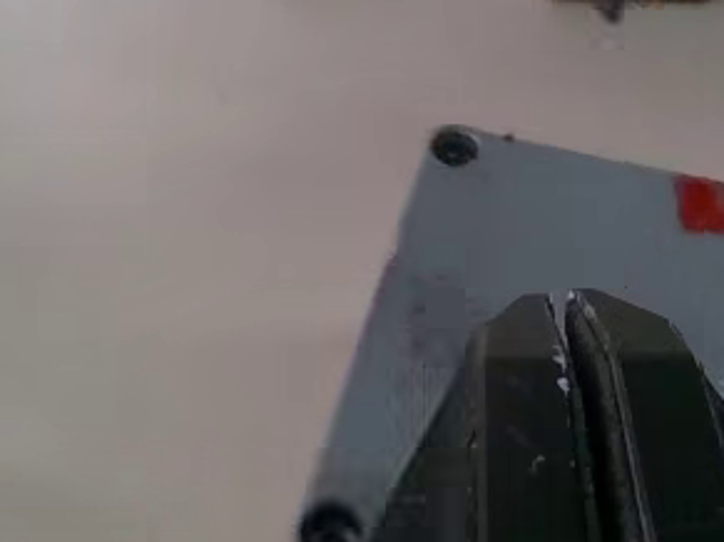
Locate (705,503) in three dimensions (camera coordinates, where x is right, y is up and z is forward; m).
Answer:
(0.022, -0.015, 0.061)

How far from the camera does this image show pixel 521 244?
0.129 metres

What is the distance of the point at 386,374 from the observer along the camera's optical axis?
11.9 cm

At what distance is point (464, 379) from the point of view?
77 millimetres

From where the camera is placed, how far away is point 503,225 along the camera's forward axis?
0.131m

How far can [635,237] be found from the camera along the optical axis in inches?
5.12

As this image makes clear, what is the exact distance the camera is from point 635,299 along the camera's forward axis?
0.122 m

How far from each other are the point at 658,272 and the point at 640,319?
4.2 cm

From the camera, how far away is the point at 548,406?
2.78 inches

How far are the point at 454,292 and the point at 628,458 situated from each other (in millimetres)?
62

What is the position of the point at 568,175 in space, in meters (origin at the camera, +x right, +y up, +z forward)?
(0.029, 0.013, 0.136)

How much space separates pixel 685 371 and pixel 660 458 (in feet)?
0.035

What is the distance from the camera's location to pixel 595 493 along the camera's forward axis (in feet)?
0.214

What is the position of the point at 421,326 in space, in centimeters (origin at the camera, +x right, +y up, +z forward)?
(0.8, -0.7, 12.2)

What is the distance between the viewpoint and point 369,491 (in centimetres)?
10.9
